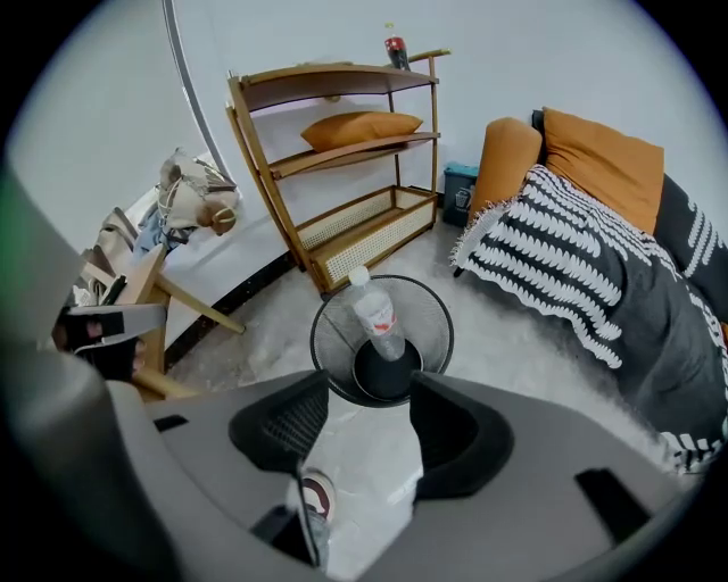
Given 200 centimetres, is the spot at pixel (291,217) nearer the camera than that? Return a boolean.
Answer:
true
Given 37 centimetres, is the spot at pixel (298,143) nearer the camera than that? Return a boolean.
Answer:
false
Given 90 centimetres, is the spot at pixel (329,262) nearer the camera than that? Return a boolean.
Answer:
true
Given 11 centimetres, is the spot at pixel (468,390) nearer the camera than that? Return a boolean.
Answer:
true
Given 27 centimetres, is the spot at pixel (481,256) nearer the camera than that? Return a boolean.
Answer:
false
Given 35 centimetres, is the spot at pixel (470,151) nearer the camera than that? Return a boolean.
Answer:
false
